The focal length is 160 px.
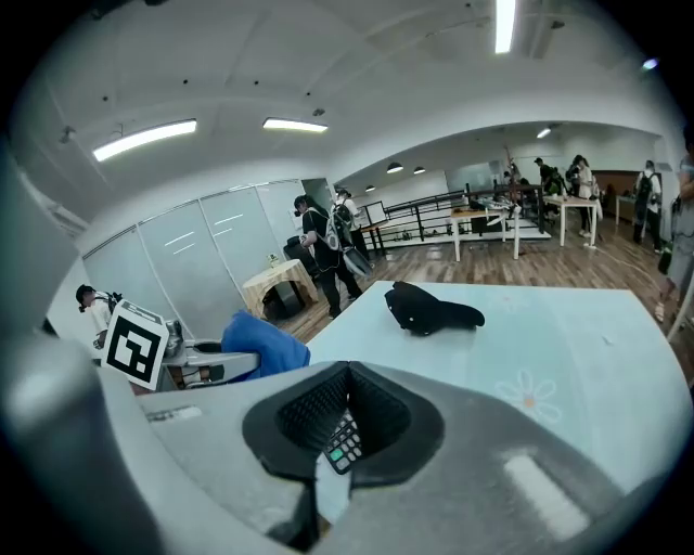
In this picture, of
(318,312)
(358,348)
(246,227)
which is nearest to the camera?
(358,348)

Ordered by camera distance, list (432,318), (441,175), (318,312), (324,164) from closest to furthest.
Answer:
(432,318) → (318,312) → (324,164) → (441,175)

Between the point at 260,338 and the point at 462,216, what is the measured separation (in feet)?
8.754

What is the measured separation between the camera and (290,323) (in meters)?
2.302

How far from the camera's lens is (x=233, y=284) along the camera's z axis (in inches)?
99.42

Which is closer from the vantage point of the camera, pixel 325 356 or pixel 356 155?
pixel 325 356

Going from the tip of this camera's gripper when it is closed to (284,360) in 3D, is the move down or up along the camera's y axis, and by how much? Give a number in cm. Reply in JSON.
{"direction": "down", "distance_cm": 7.0}

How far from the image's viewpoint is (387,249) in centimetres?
420.8

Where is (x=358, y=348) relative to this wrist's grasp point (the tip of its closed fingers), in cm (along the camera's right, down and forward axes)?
(3.4, 16.4, 37.9)

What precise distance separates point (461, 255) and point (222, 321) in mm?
4321

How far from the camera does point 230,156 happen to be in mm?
2234

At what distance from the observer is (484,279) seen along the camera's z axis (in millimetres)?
1730

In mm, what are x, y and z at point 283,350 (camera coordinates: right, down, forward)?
(-101, 110, 228)

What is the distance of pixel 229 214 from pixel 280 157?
1.757 meters

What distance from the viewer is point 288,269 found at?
2.153m

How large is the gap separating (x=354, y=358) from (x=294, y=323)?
2.029 meters

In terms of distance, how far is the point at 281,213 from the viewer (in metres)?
3.126

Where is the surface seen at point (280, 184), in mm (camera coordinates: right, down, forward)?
(-1488, -2022, 3057)

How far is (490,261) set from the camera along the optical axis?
2004mm

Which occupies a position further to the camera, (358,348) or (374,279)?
(374,279)

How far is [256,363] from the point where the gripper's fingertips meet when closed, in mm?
160

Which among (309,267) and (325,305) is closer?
(325,305)

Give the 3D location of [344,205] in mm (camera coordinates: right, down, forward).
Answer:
(-94, -1245, 2610)

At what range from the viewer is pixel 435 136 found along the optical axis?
2349mm

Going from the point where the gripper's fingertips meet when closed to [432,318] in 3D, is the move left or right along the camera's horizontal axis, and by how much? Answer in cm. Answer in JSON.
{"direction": "right", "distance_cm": 21.1}

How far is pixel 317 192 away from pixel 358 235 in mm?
2181

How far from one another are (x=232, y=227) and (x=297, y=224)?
1.361 metres
